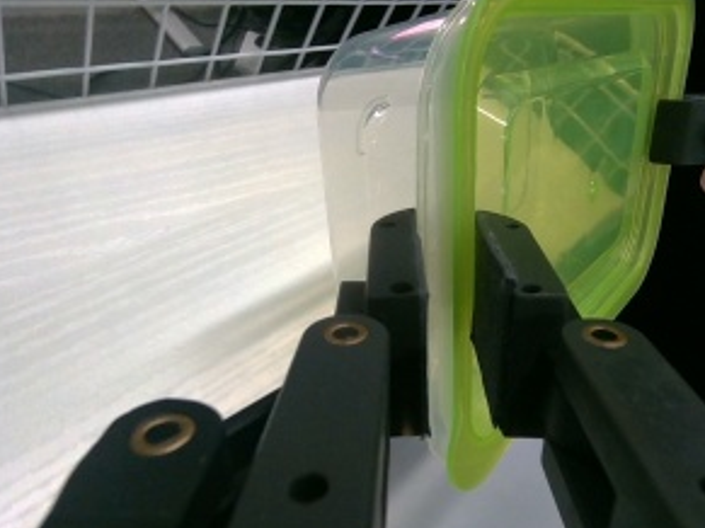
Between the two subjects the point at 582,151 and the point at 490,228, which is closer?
the point at 490,228

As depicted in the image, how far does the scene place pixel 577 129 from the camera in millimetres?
182

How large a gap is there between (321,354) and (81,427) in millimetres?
288

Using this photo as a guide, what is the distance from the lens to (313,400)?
0.06m

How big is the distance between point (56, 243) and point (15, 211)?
0.109ft

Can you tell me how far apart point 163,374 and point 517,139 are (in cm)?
26.5

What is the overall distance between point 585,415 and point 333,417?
0.03m

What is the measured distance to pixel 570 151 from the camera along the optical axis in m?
0.18

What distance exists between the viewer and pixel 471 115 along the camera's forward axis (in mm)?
99

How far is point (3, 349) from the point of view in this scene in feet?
1.03

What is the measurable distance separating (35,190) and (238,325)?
0.16 metres

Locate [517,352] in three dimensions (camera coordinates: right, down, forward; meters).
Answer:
(0.026, 0.014, 0.080)

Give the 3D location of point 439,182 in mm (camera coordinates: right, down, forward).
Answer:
(17, -16, 101)

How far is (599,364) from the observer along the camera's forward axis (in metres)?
0.07

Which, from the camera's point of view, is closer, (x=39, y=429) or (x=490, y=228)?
(x=490, y=228)

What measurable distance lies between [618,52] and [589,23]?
21 millimetres

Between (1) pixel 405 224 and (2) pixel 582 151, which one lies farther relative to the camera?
(2) pixel 582 151

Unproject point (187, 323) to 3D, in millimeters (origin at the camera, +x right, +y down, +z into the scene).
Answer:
(-109, 40, 366)

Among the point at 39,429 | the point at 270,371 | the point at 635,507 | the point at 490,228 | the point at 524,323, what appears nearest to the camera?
the point at 635,507

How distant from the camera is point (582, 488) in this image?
0.221ft

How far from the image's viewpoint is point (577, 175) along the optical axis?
192 millimetres

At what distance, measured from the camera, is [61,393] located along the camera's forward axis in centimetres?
31.2

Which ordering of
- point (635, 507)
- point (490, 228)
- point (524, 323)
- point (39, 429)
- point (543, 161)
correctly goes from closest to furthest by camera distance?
point (635, 507), point (524, 323), point (490, 228), point (543, 161), point (39, 429)
